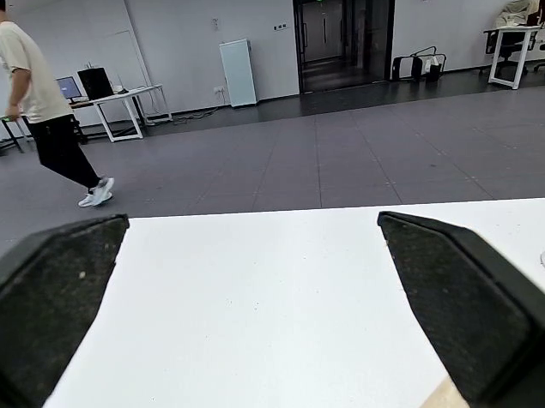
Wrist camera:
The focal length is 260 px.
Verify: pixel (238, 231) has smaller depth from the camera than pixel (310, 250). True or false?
false

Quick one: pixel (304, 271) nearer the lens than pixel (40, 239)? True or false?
false

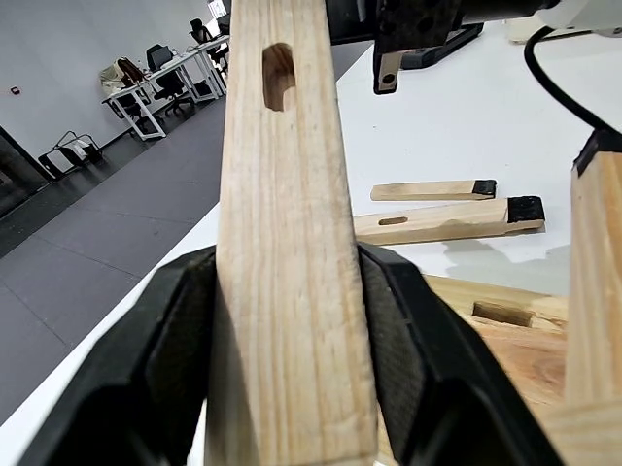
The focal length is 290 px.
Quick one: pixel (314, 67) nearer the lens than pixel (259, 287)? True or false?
false

